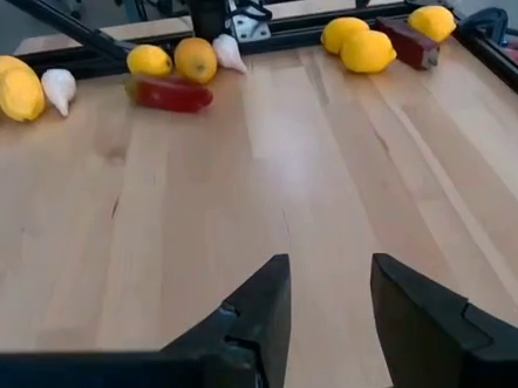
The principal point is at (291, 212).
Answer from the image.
**What would the coordinates of the yellow lemon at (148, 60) be in the camera's reference frame (x right, y up, z backward), in centimeters?**
[-19.0, 20.1, -51.2]

**Give the pepper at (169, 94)'s coordinates in the camera frame, in centimeters, with axes x right, y up, z backward.**
[-15.0, 14.4, -47.8]

